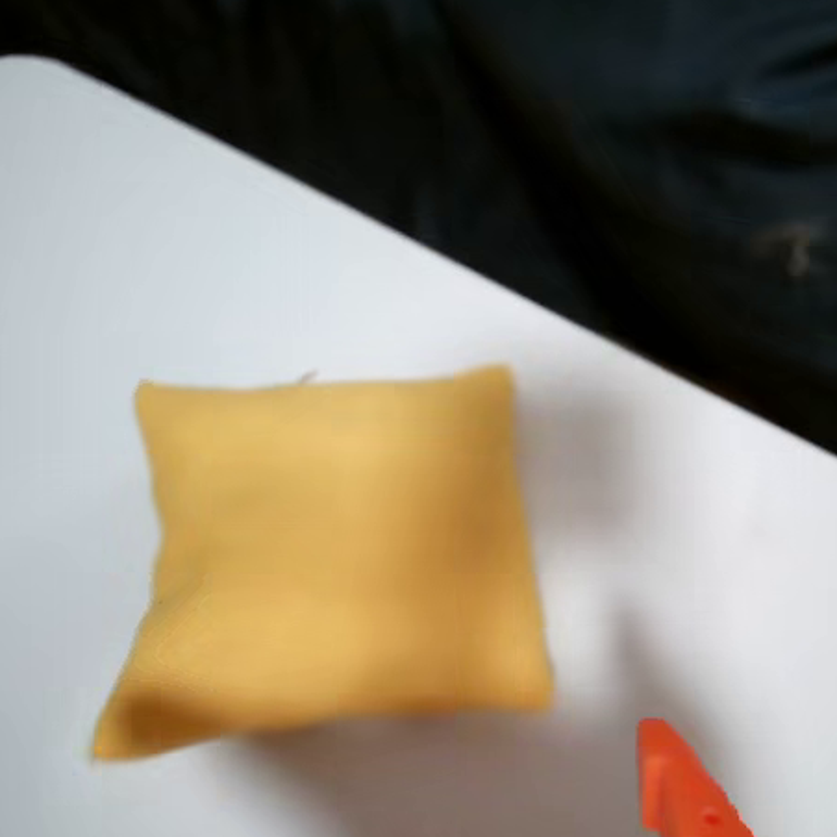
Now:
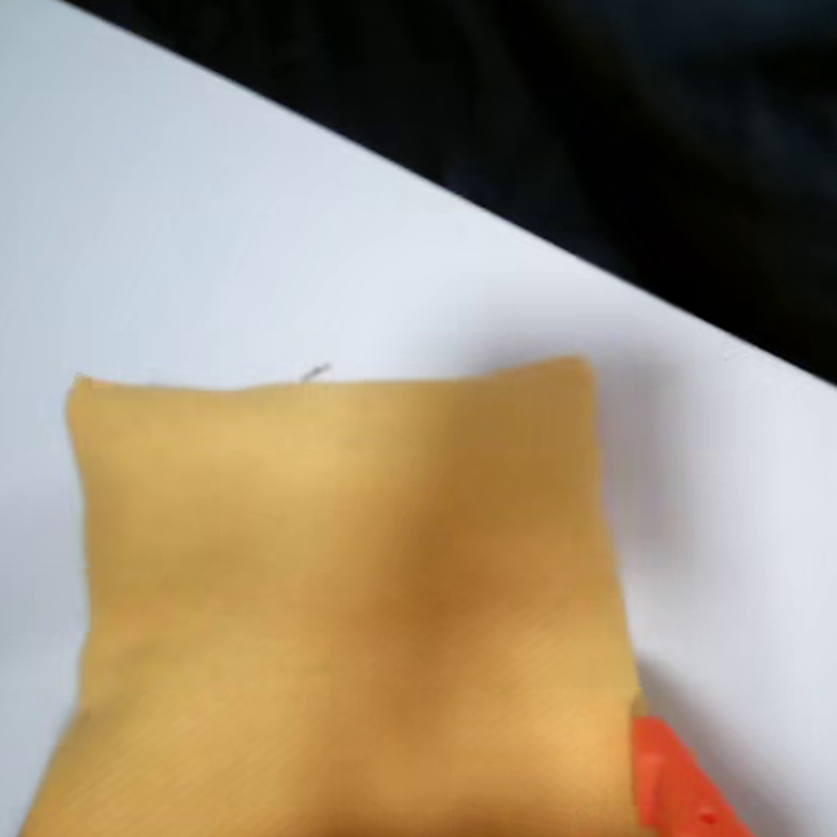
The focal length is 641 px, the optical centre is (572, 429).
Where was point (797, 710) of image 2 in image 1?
[676, 626]
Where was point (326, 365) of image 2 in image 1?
[315, 371]
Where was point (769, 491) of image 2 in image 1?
[662, 465]
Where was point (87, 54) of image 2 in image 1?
[110, 116]
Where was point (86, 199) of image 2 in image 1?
[115, 237]
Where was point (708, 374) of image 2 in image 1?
[617, 375]
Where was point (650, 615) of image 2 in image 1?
[566, 558]
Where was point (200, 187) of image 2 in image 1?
[209, 228]
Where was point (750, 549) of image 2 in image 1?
[646, 508]
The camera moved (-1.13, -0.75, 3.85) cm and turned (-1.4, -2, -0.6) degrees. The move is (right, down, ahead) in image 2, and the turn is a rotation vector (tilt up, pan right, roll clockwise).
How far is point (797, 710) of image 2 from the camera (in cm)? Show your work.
Match in image 1: (676, 626)
Lens distortion: small
With the camera's turn undone = (676, 626) rotated by (1.4, 2, 0.6) degrees = (696, 611)
Parallax in x = 696 - 797 = -101 px
Pixels from centre = 696 - 572 = 124 px
Depth = (focal length × move right - pixels from centre × move ahead) / parallax = (641 × (-1.13) - 124 × 3.85) / (-101) = (-724.33 - 477.4) / (-101) = -1201.73 / (-101) = 11.9 cm
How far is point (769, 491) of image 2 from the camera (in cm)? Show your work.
Match in image 1: (662, 465)
Lens distortion: small
With the camera's turn undone = (662, 465) rotated by (1.4, 2, 0.6) degrees = (685, 451)
Parallax in x = 685 - 769 = -84 px
Pixels from centre = 685 - 572 = 113 px
Depth = (focal length × move right - pixels from centre × move ahead) / parallax = (641 × (-1.13) - 113 × 3.85) / (-84) = (-724.33 - 435.05) / (-84) = -1159.38 / (-84) = 13.8 cm
